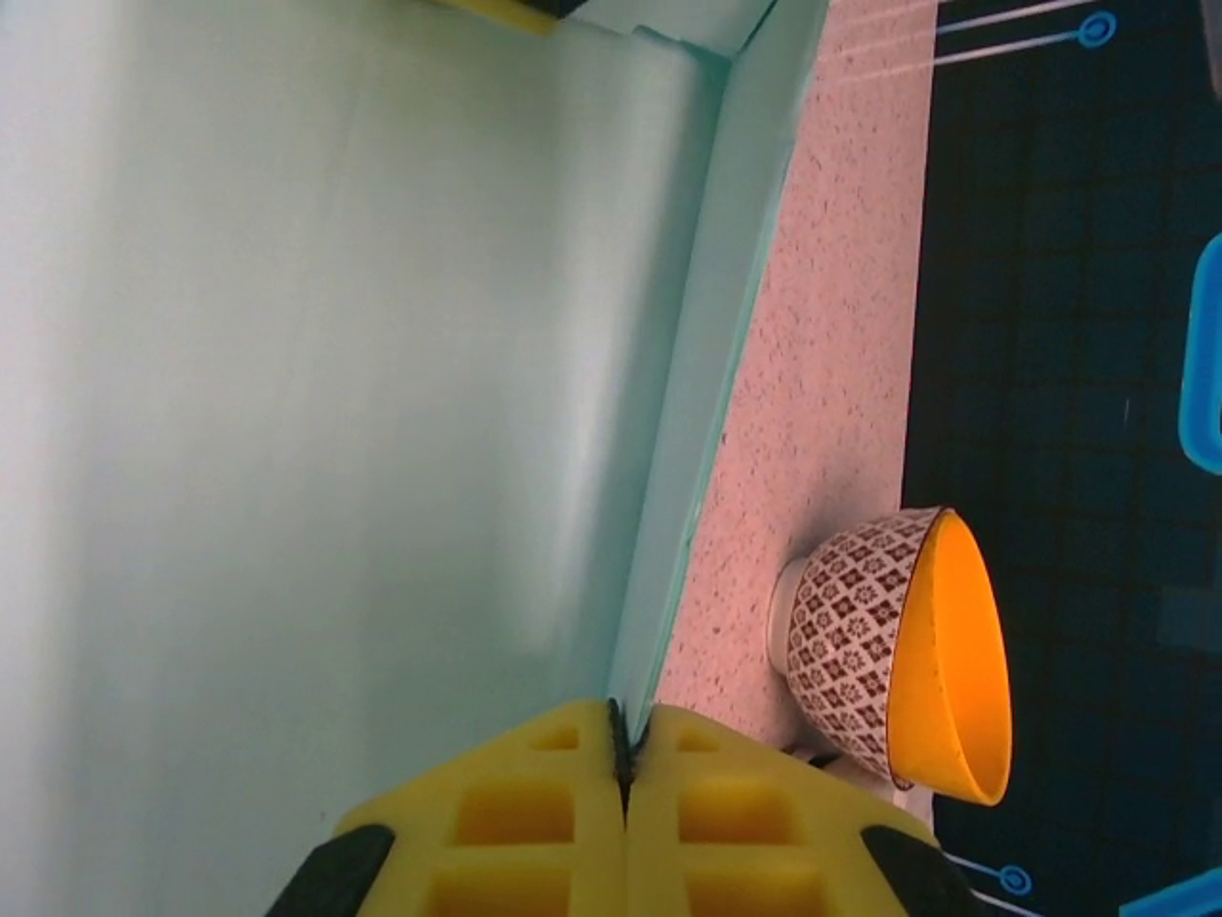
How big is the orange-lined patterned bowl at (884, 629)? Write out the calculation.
Physical size ≈ 10.0 cm
Edges: (874, 521), (900, 785)
Size in the image = √((900 − 874)² + (785 − 521)²) = 265 px
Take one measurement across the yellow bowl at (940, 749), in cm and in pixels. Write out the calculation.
Physical size ≈ 10.7 cm
Edges: (948, 512), (948, 793)
Size in the image = 793 − 512 = 281 px
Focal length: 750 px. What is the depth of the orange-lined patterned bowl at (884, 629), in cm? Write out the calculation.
Depth = focal length × physical size ÷ size in the image = 750 × 10.0 ÷ 265 = 28.3 cm
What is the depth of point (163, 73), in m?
0.111
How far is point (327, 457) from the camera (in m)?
0.138
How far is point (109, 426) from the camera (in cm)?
10.9
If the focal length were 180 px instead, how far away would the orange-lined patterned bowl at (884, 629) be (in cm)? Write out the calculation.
Depth = focal length × physical size ÷ size in the image = 180 × 10.0 ÷ 265 = 6.8 cm
